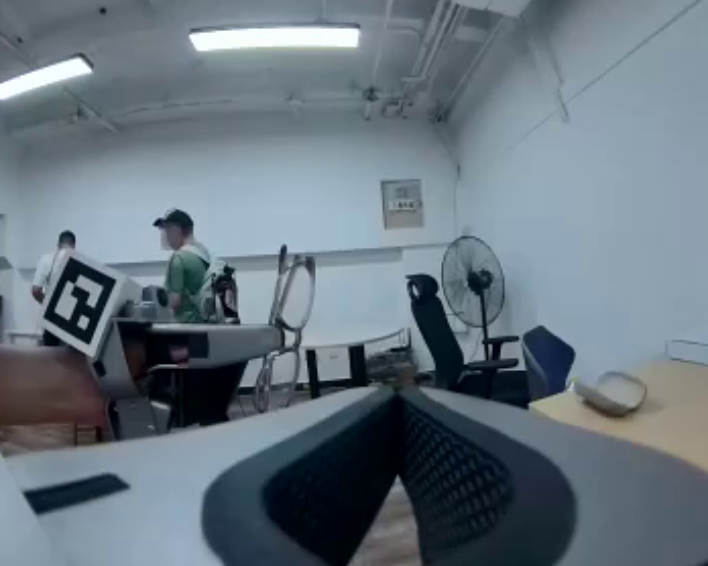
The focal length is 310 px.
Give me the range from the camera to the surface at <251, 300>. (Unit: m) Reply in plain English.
About 3.18 m.
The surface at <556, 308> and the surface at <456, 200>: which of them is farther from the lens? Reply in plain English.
The surface at <456, 200> sits farther back.
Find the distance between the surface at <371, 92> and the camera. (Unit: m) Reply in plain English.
Maybe 2.46 m.
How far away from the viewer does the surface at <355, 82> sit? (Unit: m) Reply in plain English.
The surface at <355, 82> sits about 2.80 m away.
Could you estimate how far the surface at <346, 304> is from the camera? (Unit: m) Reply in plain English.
Looks like 3.21 m.
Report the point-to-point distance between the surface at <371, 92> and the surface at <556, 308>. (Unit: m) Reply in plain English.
About 2.38 m apart.
